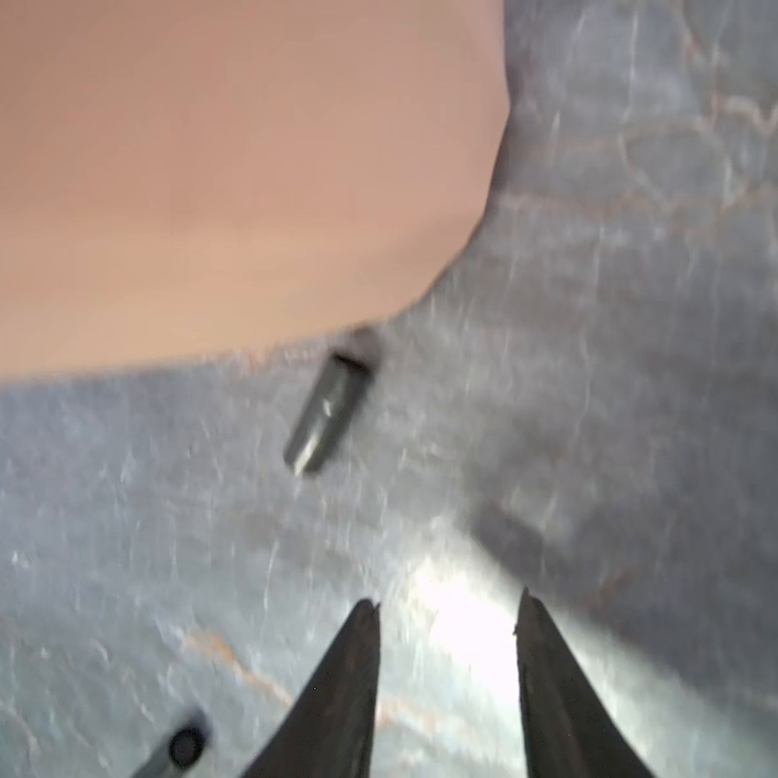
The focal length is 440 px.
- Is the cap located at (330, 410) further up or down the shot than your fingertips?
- The cap located at (330, 410) is further up in the shot.
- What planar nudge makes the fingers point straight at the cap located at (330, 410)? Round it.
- Go 3 centimetres to the left and 2 centimetres up.
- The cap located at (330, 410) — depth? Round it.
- Close to 13 centimetres.
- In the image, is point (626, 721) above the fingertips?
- No.
